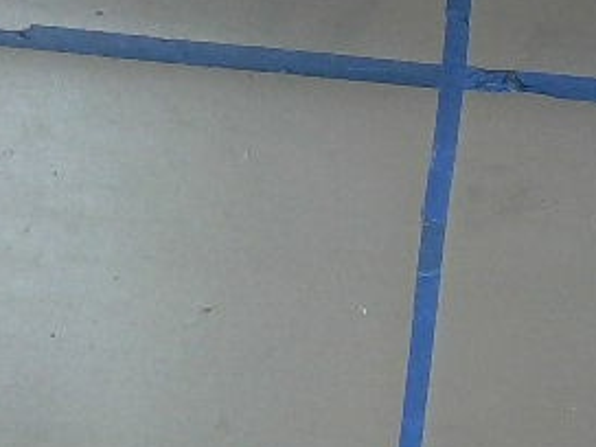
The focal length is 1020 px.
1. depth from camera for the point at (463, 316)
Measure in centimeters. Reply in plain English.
Its depth is about 44.1 centimetres.
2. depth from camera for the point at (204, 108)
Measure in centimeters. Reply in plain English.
Its depth is about 42.7 centimetres.
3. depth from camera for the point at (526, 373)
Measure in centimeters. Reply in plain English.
Its depth is about 44.4 centimetres.
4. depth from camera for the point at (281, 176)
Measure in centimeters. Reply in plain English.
Its depth is about 43.2 centimetres.
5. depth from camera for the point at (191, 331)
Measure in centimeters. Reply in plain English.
Its depth is about 44.9 centimetres.
